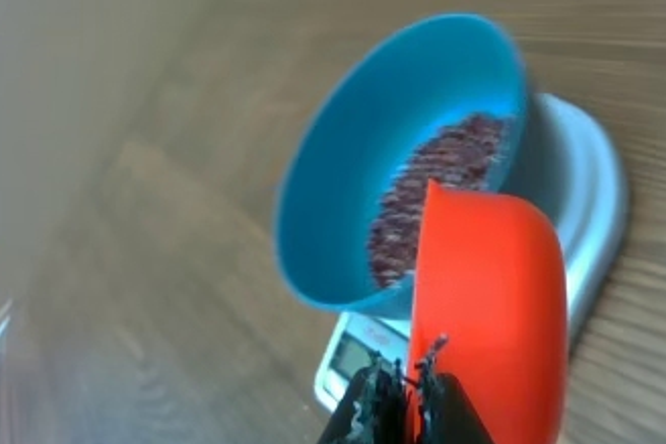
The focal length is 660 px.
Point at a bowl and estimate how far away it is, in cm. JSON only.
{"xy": [443, 74], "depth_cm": 39.1}
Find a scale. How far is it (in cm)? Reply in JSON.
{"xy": [571, 177], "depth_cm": 32.8}
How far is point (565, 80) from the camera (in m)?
0.427
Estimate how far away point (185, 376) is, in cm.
55.9
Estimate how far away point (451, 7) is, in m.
0.565
